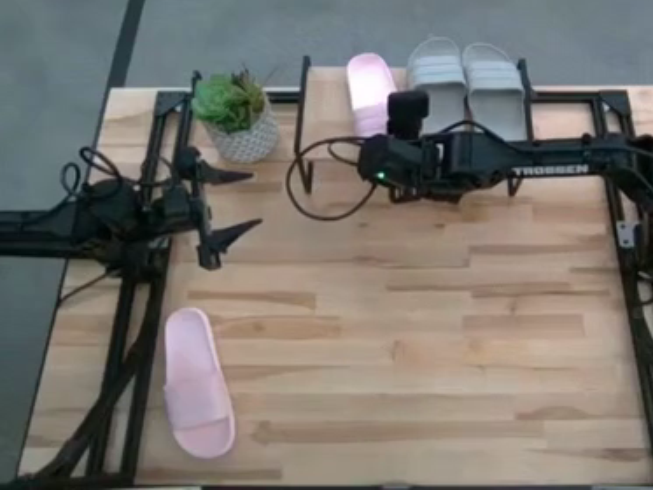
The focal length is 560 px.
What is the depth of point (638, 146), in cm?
72.6
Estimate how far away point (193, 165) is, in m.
0.831
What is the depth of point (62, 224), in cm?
81.4
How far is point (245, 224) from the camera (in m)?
0.833
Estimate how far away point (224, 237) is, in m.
0.819
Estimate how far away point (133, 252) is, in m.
0.917
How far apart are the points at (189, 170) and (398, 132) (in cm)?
31.8
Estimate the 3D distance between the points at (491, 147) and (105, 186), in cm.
51.7
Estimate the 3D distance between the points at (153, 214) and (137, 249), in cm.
14.6
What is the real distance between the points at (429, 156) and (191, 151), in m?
0.360
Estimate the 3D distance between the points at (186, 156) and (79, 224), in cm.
18.0
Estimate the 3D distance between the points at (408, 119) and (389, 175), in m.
0.131
